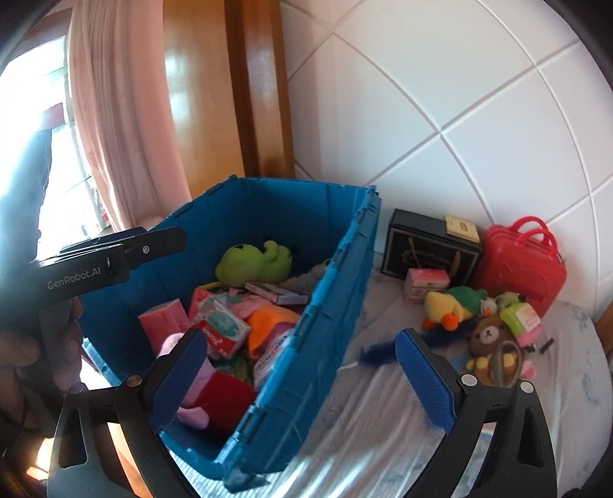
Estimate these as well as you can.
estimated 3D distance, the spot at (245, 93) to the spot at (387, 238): 59 cm
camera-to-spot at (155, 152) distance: 100 cm
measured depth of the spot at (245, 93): 54 cm
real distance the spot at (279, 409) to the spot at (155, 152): 135 cm
